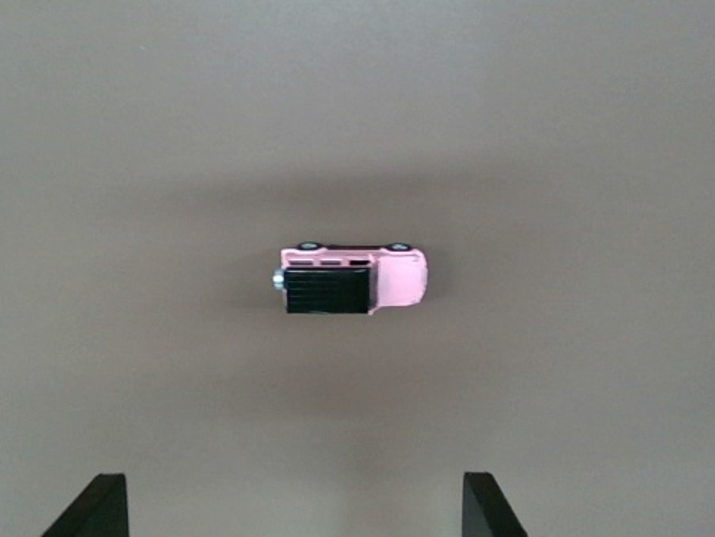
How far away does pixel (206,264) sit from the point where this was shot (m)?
Around 0.522 meters.
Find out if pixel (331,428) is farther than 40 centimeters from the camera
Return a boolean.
True
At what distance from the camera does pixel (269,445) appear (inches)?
23.3 inches or so.
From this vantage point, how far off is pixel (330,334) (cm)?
54.9 centimeters, roughly.
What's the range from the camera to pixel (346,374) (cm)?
Pixel (346,374) sits about 56.4 centimeters away.
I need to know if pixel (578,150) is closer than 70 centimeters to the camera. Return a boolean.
True
